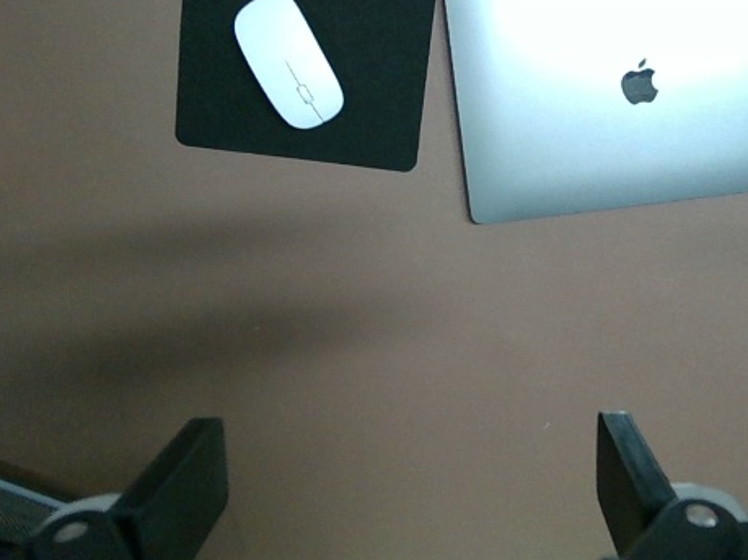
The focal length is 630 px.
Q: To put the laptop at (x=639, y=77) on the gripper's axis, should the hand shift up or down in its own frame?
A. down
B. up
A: B. up
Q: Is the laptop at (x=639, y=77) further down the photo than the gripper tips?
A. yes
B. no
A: B. no
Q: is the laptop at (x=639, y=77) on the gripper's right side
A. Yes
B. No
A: A. Yes
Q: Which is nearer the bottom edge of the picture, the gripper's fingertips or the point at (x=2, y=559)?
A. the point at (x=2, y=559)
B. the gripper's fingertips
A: A. the point at (x=2, y=559)
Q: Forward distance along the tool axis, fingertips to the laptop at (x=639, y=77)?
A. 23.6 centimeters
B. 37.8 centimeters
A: B. 37.8 centimeters
